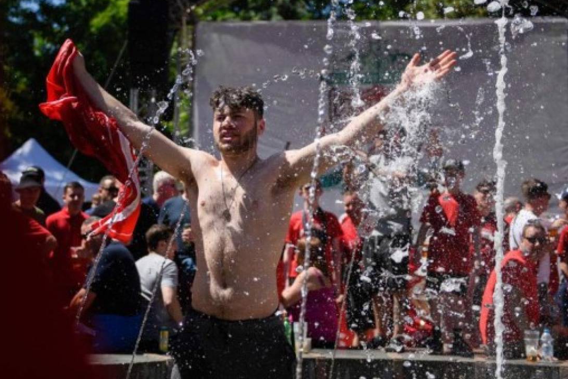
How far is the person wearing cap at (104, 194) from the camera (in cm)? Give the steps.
Edge pixels: (110, 175), (100, 217)
Real size ≈ 38.4 cm
Size in the image = √((110 - 100)² + (217 - 175)²) = 43 px
Focal length ≈ 960 px
Distance from the camera = focal length × real size / size in the image = 960 × 38.4 / 43 = 857.3 cm
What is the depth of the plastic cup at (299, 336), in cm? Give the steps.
Edge pixels: (299, 321), (302, 352)
Real size ≈ 21.9 cm
Size in the image = √((302 - 299)² + (352 - 321)²) = 31 px
Distance from the camera = focal length × real size / size in the image = 960 × 21.9 / 31 = 678.2 cm
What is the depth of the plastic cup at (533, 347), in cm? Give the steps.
Edge pixels: (532, 330), (532, 361)
Real size ≈ 22.7 cm
Size in the image = 361 - 330 = 31 px
Distance from the camera = focal length × real size / size in the image = 960 × 22.7 / 31 = 703.0 cm
